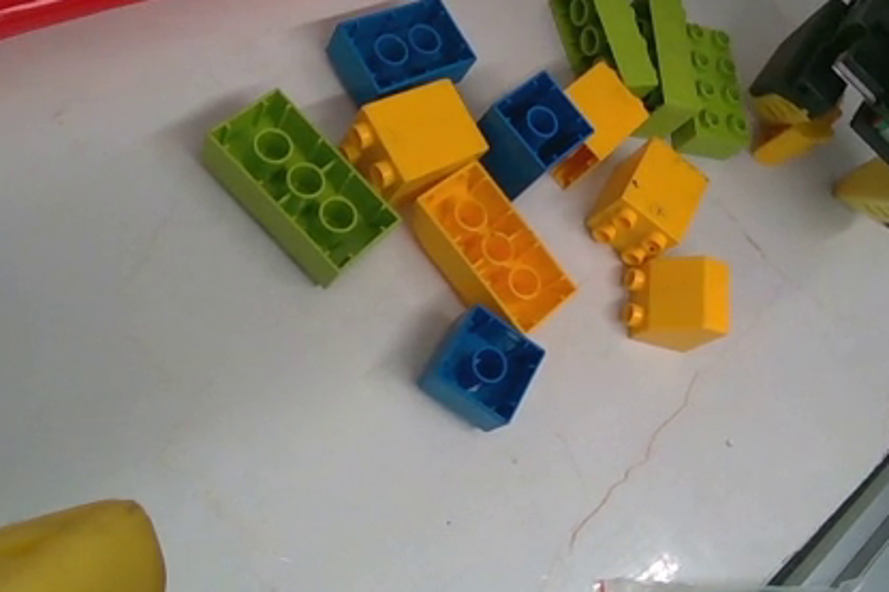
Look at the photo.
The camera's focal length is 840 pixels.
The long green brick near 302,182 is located 22.7 cm from the end effector's fingertips.
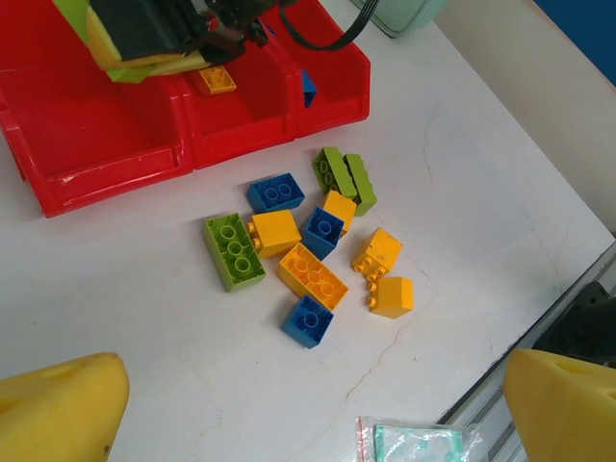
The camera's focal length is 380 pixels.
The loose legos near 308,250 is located 25.9 cm from the end effector's fingertips.
